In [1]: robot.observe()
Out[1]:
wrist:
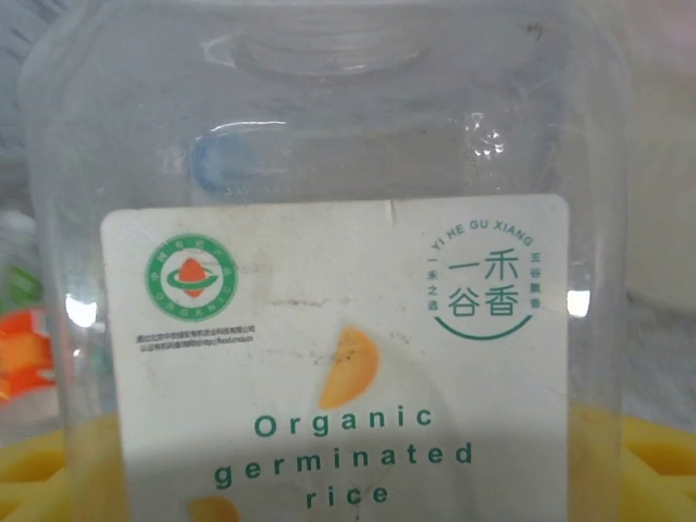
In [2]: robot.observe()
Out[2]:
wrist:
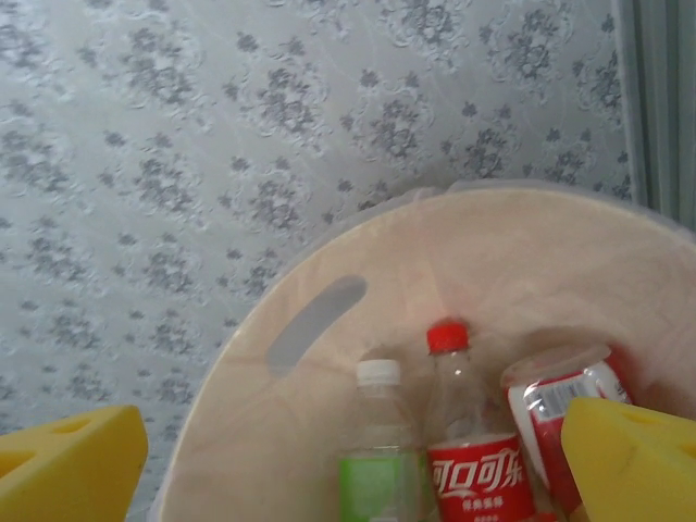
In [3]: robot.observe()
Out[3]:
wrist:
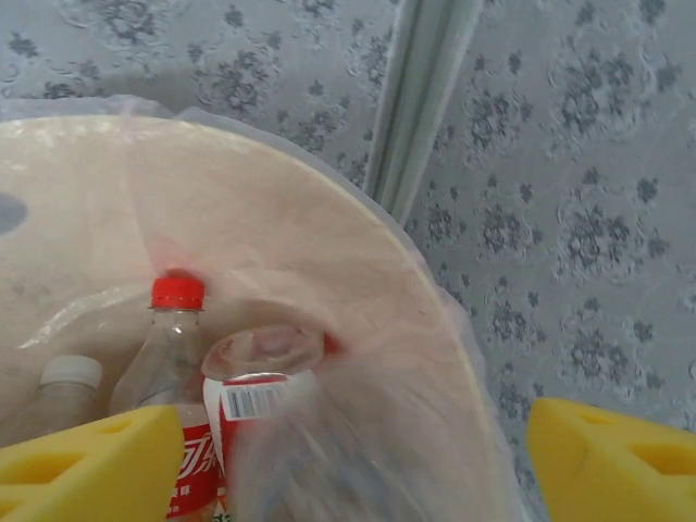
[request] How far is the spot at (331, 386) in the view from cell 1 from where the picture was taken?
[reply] 8.4 centimetres.
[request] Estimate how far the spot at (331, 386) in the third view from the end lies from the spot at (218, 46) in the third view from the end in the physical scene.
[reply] 39.9 centimetres.
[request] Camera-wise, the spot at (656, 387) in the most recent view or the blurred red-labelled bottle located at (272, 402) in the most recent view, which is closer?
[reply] The blurred red-labelled bottle located at (272, 402) in the most recent view.
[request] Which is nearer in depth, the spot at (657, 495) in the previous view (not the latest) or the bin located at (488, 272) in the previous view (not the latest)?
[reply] The spot at (657, 495) in the previous view (not the latest).
